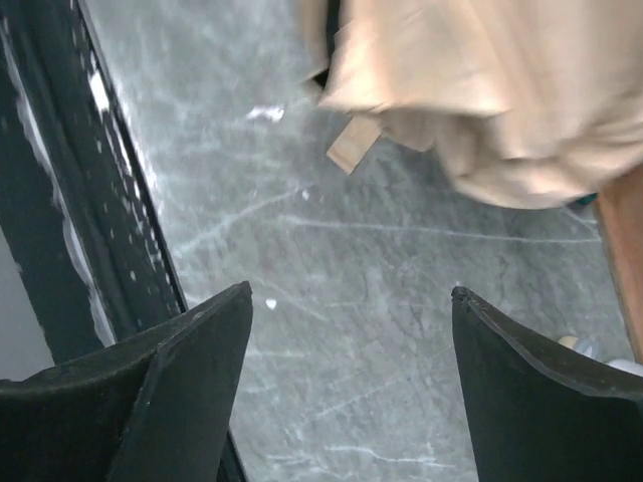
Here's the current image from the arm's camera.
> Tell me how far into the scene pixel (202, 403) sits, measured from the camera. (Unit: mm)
109 millimeters
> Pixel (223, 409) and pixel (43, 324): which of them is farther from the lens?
pixel (43, 324)
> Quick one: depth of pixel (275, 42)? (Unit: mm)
411 millimeters
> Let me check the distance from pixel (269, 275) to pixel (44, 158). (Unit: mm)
219 millimeters
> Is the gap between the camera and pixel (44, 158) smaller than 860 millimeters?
yep
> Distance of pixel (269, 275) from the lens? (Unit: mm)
417 millimeters
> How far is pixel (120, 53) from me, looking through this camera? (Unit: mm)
406 millimeters
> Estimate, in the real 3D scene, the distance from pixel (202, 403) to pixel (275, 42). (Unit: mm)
376 millimeters
